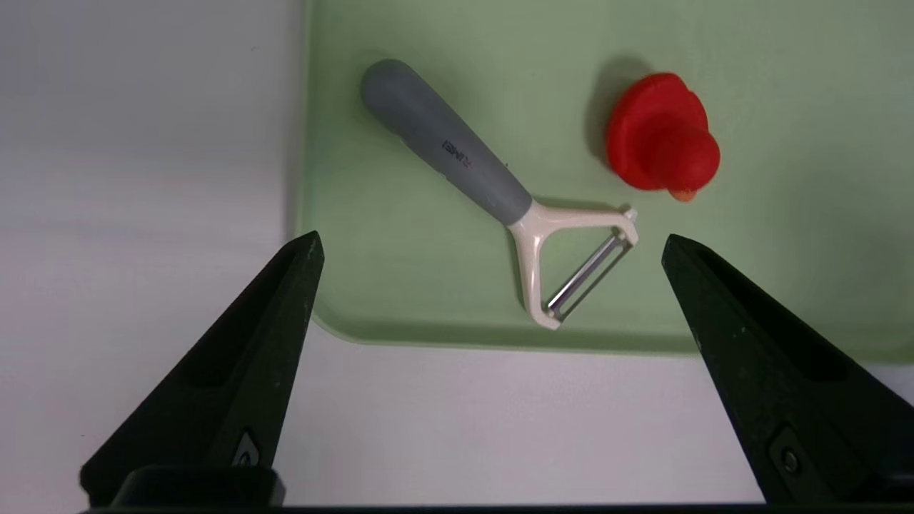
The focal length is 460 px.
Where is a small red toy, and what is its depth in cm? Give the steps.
Pixel: (661, 145)
Opposite edges: (621, 97), (705, 184)
Apparent size = √((705 - 621)² + (184 - 97)²) = 121 px
Real size ≈ 4.9 cm
Depth = focal length × real size / apparent size = 460 × 4.9 / 121 = 18.6 cm
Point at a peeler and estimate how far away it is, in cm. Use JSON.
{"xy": [401, 98], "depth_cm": 17.1}
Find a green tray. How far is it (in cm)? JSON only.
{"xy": [795, 66], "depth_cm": 21.6}
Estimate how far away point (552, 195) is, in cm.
21.5
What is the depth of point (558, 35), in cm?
19.4
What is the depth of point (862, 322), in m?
0.27
